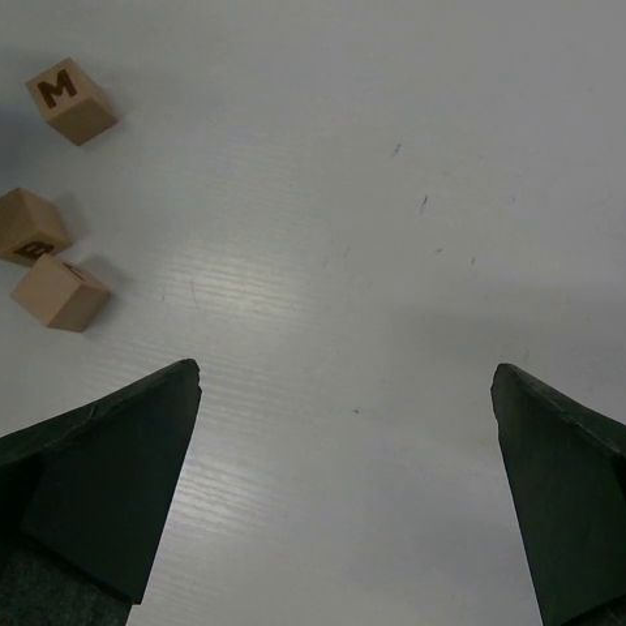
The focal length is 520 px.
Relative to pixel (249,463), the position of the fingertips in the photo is higher.
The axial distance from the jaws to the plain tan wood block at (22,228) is 127 millimeters.
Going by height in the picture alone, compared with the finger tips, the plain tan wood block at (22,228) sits higher.
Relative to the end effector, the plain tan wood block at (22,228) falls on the left.
